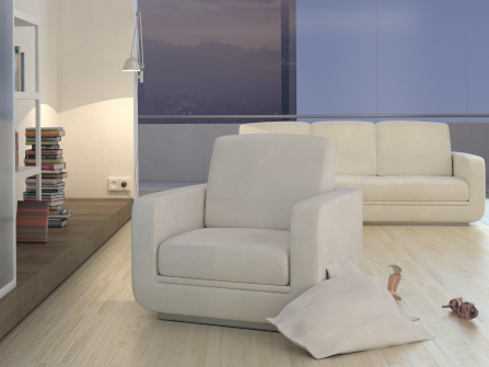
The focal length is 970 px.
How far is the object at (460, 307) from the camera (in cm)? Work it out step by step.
Opposite edges: (443, 304), (474, 318)
True size ≈ 16.2 cm
Apparent size = sqrt((474 - 443)^2 + (318 - 304)^2) = 34 px
Depth = focal length * true size / apparent size = 970 * 16.2 / 34 = 462.2 cm
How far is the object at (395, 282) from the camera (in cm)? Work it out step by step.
Opposite edges: (395, 264), (394, 299)
True size ≈ 18.5 cm
Apparent size = sqrt((395 - 394)^2 + (299 - 264)^2) = 35 px
Depth = focal length * true size / apparent size = 970 * 18.5 / 35 = 512.7 cm
